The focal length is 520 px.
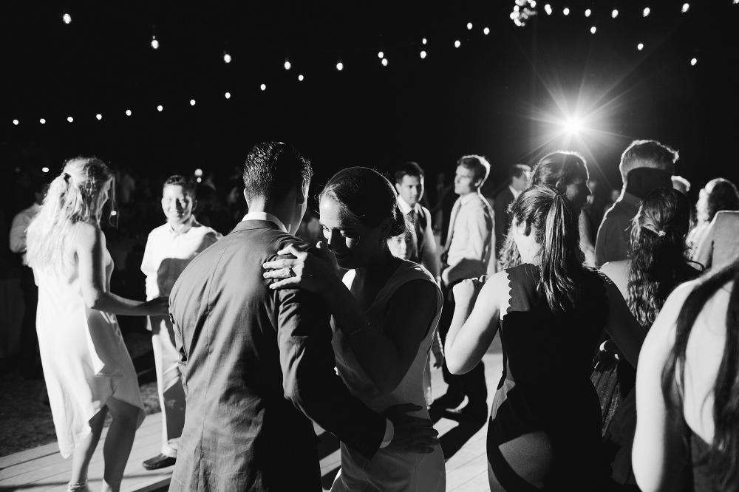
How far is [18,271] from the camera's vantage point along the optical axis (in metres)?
4.88

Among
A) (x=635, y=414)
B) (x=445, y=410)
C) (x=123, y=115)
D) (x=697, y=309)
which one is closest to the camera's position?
(x=697, y=309)

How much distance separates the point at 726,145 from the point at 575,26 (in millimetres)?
5454

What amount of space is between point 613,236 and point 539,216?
1472 millimetres

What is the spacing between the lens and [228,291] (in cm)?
121

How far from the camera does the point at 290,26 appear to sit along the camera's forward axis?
734 centimetres

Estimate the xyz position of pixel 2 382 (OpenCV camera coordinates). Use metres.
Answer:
(-3.07, 1.14, 4.35)

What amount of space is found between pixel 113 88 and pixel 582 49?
324 inches

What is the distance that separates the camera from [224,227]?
6.26m

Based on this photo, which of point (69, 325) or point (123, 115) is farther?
point (123, 115)

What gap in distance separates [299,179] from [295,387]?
57 cm

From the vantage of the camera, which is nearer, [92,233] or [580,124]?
[92,233]

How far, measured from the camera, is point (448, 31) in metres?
6.11

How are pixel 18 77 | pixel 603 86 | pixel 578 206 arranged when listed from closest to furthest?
pixel 578 206 < pixel 18 77 < pixel 603 86

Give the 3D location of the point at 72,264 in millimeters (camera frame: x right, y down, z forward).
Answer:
(-1336, 85, 2342)

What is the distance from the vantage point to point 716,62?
970cm

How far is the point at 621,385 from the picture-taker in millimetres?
2121

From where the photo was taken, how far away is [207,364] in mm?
1242

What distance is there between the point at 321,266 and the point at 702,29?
8.42m

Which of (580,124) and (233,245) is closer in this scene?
(233,245)

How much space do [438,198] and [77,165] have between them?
8.98m

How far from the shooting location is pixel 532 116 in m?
11.8

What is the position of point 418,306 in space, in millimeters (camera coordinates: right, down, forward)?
(128, 157, 1352)
